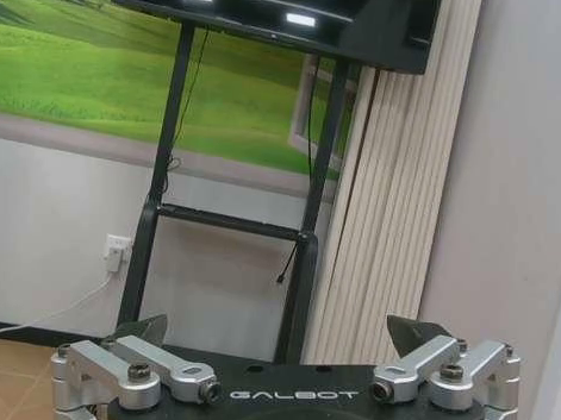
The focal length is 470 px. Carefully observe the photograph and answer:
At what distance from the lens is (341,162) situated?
5.587 ft

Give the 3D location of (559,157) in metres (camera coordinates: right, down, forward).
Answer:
(0.713, -0.134, 1.230)

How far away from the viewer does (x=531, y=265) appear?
4.082ft

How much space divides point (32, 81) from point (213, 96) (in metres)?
0.605

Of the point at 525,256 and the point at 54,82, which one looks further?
the point at 54,82

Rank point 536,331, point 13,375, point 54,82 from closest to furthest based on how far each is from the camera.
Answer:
point 536,331, point 13,375, point 54,82

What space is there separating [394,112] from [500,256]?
57.4cm

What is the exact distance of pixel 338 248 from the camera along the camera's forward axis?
160.8cm

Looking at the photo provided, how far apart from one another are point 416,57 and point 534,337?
86.5 cm

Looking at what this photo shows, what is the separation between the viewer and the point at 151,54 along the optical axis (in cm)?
157.4

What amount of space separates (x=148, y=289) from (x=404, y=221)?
933mm

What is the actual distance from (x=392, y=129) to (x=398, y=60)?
237mm

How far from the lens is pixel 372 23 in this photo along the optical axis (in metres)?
1.435

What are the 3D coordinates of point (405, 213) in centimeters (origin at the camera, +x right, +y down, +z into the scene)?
(42.8, 1.4, 163.2)

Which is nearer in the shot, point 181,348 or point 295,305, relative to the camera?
point 295,305

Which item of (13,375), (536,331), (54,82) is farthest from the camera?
(54,82)

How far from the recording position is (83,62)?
1.538 metres

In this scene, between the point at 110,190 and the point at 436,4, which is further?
the point at 110,190

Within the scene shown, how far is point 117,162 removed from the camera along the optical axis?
5.207 ft

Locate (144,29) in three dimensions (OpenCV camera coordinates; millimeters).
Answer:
(-461, -613, 1562)

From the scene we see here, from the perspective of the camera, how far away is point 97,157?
1.573 m

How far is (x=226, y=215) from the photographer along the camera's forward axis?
1.568 m

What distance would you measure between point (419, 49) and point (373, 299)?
83.2 cm
